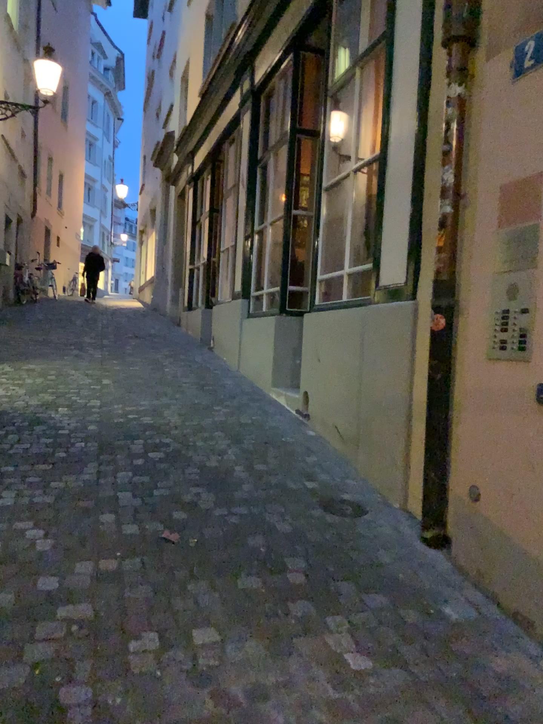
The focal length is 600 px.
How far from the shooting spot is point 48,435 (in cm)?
407

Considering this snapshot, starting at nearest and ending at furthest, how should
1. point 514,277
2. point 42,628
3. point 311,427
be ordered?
point 42,628 → point 514,277 → point 311,427

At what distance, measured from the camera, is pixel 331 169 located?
4.84m

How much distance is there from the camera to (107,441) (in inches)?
159

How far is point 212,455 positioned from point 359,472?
0.94 metres

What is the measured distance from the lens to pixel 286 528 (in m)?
2.92

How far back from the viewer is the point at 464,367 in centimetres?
276

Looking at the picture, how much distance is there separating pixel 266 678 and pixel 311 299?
136 inches

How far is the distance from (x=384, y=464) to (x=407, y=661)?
5.02 ft

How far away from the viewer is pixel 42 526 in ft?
9.05

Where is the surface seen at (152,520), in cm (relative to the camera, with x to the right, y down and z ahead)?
(-57, 81, 290)

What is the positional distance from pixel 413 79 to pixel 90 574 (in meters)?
3.04

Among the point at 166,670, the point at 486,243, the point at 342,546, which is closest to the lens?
the point at 166,670

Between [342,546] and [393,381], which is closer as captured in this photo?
[342,546]

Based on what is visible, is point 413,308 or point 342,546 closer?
point 342,546

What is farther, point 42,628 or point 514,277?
point 514,277

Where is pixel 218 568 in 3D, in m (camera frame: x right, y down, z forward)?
(-0.22, 0.90, 2.50)

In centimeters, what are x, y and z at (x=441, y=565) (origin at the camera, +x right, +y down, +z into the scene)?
(77, 95, 270)

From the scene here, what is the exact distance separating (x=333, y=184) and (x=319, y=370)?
152 centimetres

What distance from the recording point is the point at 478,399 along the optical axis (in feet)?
8.64

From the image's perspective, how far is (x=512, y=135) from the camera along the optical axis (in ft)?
8.13

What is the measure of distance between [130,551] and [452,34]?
9.58 ft

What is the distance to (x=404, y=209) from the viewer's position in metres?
3.45
